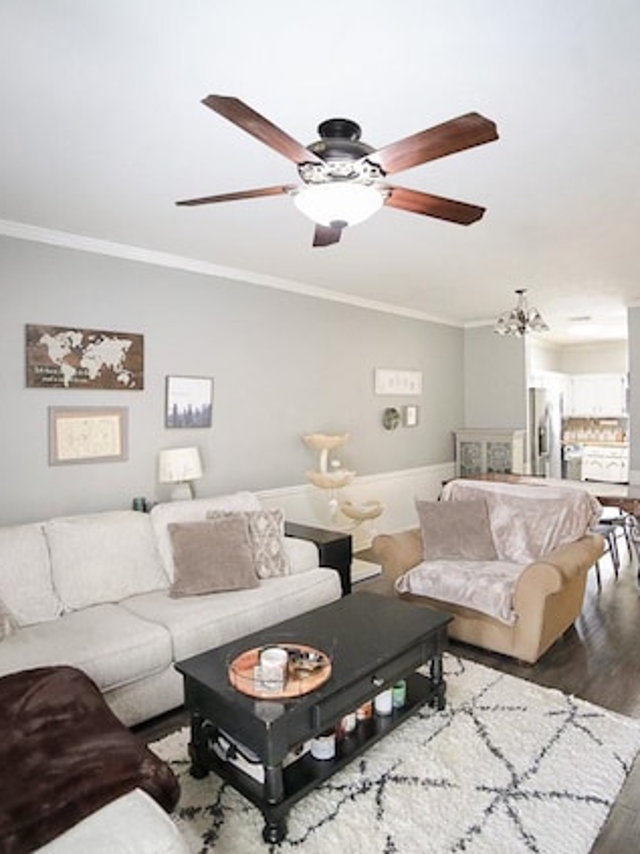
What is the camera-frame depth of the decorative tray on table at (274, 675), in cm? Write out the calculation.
Edges: (228, 674), (332, 668)
Physical size across the view ≈ 40.3 cm
Size in pixels = √((332 - 228)² + (674 - 668)²) = 104 px
Focal length ≈ 530 px
Depth = focal length · physical size / size in pixels = 530 · 40.3 / 104 = 205.4 cm
